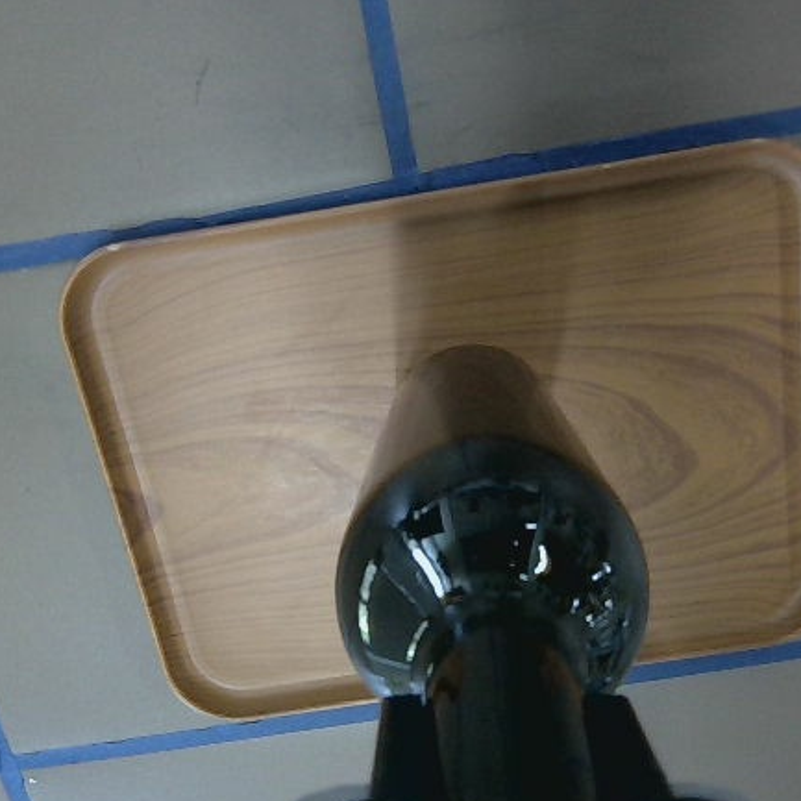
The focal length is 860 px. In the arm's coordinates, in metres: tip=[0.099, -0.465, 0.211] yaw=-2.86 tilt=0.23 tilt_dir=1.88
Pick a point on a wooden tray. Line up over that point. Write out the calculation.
Wooden tray: at (661, 283)
Going straight down, the gripper lands at: (463, 413)
Offset right in the image ≈ 0.081 m
Offset up in the image ≈ 0.054 m
Image right, in the arm's axes = (cos(yaw), sin(yaw)) = (cos(-2.86), sin(-2.86)) = (-0.961, -0.278)
Image up, in the arm's axes = (-sin(yaw), cos(yaw)) = (0.278, -0.961)
Move = offset right · image right + offset up · image up = 0.081 · (-0.961, -0.278) + 0.054 · (0.278, -0.961) = (-0.063, -0.074) m
New position = tip + move = (0.099, -0.465) + (-0.063, -0.074) = (0.036, -0.539) m
Distance to move = √((-0.063)² + (-0.074)²) = 0.097 m
Already lined up (within 0.02 m)? 0.097 ≥ 0.02, so no
